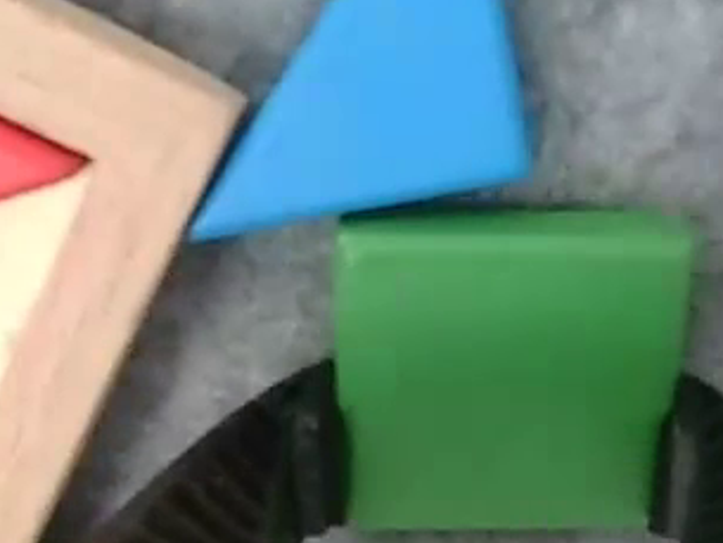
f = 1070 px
From the lens, the green square at pixel (515,366) is about 4in away.
In this image, the depth of the light blue triangle at pixel (389,84) is roughly 4in.
From the viewpoint of this photo, pixel (565,292) is 4in away.
The light blue triangle at pixel (389,84) lies at a distance from pixel (565,292) of about 1in.
The real-world distance between pixel (638,79) and pixel (22,361) is approximately 3in.
Judging by eye, pixel (638,79) is 4in from the camera.
From the lens, pixel (22,361) is about 4in away.
The camera sees pixel (562,297) at a depth of 4in.
